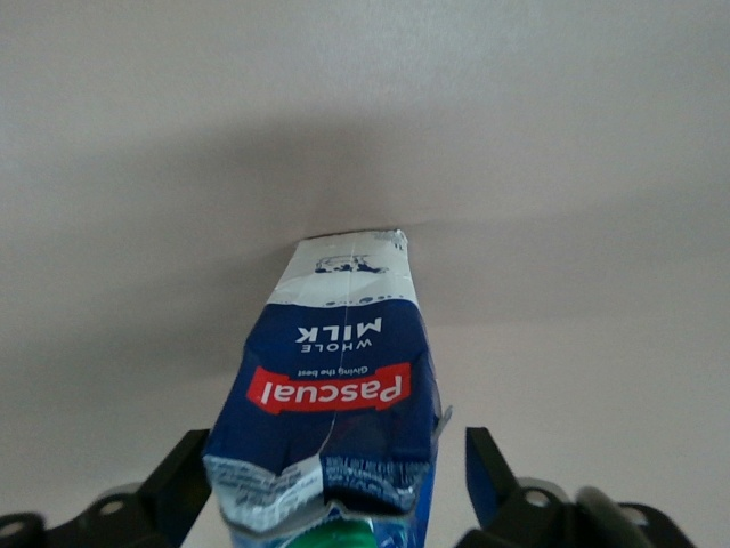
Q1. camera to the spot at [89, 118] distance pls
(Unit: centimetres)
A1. Approx. 26.6 centimetres.

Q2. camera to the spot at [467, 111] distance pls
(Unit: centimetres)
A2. Approx. 27.2 centimetres.

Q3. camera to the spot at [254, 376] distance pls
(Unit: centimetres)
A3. Approx. 15.3 centimetres.

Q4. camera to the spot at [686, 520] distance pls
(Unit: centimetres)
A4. Approx. 42.6 centimetres.

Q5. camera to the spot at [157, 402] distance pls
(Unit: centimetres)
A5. Approx. 35.2 centimetres.

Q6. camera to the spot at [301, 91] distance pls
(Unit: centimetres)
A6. Approx. 26.5 centimetres.

